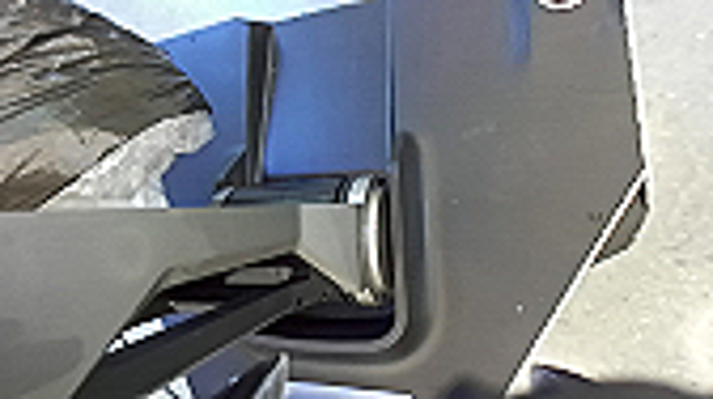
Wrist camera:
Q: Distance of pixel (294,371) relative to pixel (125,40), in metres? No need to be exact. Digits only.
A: 0.33
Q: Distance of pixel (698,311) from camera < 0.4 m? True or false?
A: false
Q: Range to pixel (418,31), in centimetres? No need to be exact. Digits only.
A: 42
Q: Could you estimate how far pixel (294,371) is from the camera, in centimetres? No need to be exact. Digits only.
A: 39
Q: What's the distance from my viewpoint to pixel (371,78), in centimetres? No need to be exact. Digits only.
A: 46
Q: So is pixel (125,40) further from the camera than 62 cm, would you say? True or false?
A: false
